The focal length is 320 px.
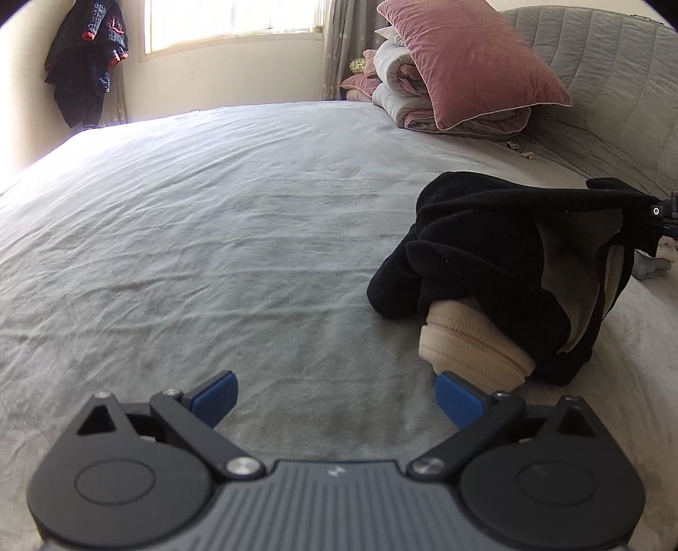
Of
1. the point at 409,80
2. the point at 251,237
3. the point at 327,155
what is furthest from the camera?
the point at 409,80

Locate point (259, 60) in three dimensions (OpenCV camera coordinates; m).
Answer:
(-0.580, -1.782, 1.819)

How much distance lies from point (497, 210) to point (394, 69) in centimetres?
90.6

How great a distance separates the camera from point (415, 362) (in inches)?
8.70

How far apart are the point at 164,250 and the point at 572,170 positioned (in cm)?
102.1

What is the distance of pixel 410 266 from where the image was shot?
0.23 meters

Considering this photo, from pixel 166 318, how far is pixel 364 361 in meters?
0.16

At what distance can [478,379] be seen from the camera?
0.18 m

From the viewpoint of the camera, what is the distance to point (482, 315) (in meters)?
0.18

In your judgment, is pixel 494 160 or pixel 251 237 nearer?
pixel 251 237

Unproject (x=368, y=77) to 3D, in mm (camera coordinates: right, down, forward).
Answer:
(181, -1271, 1492)

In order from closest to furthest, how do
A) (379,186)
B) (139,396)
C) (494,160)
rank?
(139,396)
(379,186)
(494,160)

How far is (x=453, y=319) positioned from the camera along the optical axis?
188 mm

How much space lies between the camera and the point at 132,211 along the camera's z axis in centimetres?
38.7

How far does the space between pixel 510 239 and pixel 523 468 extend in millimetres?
159

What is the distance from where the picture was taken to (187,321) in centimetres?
23.7

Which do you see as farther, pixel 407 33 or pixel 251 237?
pixel 407 33

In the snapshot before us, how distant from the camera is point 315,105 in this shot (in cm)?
116.1

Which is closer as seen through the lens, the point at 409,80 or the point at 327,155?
the point at 327,155

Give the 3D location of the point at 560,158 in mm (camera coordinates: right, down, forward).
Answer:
(709, -448, 747)

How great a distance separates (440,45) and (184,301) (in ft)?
2.94

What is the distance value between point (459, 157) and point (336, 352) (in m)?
0.61

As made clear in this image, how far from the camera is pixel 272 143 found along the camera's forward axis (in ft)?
2.14
